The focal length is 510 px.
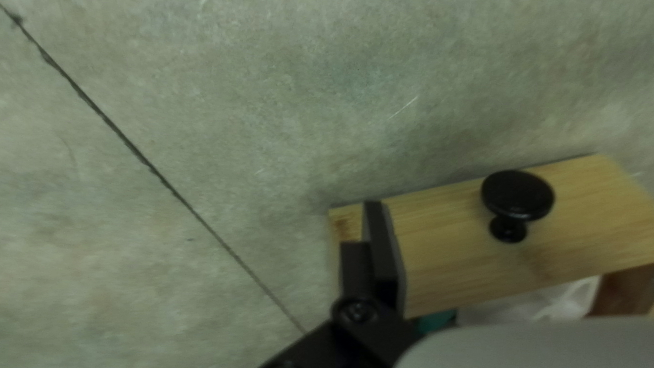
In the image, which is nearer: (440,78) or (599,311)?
(440,78)

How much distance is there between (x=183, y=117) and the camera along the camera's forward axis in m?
0.21

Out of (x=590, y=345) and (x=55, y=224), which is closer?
(x=590, y=345)

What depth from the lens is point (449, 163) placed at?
263 millimetres

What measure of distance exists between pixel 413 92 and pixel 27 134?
161 mm

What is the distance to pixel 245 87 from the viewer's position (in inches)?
8.16

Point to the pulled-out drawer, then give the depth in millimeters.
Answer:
(451, 257), 226 millimeters

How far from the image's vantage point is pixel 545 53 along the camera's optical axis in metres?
0.23

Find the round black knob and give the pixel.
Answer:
(516,195)

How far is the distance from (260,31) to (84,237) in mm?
130

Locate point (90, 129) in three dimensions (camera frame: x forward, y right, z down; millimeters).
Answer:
(202, -95, -22)

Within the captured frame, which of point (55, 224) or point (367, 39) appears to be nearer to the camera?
point (367, 39)

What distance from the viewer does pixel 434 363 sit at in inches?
2.98

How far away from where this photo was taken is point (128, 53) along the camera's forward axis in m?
0.19

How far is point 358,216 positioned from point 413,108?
0.192ft

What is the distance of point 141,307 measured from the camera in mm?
279

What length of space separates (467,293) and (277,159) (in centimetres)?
10.3

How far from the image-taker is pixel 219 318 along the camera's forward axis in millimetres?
301

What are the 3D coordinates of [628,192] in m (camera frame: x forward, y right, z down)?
(0.249, 0.147, 0.004)
